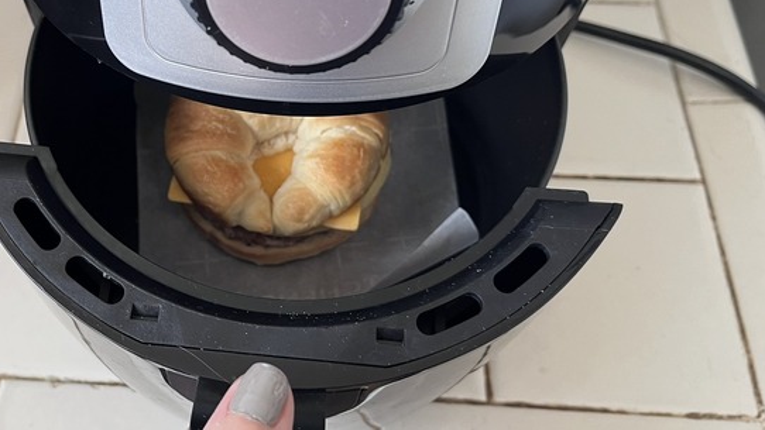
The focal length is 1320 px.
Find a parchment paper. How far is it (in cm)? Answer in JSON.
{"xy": [336, 267], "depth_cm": 61.6}
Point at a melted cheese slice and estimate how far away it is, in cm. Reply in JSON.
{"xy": [273, 183], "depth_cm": 59.5}
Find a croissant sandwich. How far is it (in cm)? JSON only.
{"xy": [275, 176], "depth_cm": 59.6}
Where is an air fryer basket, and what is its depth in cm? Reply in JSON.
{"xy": [301, 337], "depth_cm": 45.9}
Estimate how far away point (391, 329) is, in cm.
45.8
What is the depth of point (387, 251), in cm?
62.0
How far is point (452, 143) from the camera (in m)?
0.64
